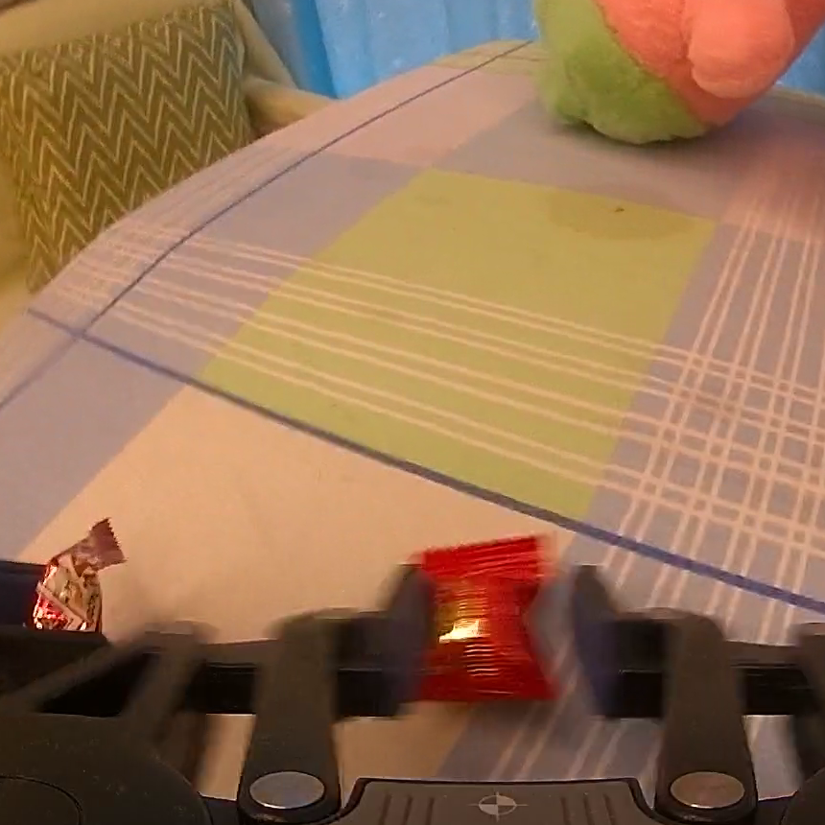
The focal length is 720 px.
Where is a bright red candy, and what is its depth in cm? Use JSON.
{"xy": [488, 631], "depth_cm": 13.8}
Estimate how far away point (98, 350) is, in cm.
26.3
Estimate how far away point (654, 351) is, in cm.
23.9
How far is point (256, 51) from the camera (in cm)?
110.1
